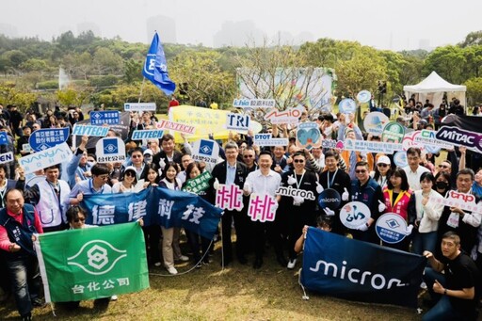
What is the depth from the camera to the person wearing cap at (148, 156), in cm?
835.5
